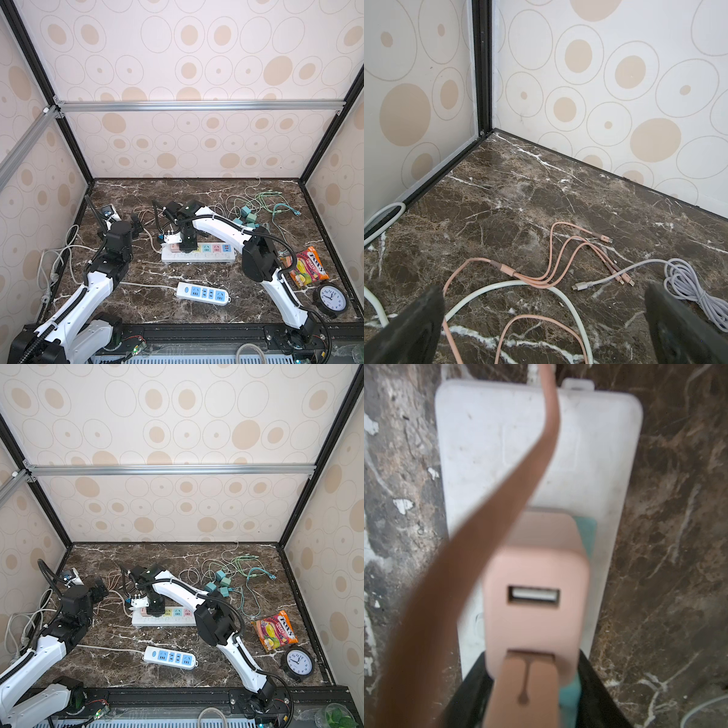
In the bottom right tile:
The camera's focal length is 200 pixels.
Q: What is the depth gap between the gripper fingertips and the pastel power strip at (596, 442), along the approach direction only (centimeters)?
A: Around 2.4 centimeters
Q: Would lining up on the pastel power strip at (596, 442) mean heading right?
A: Yep
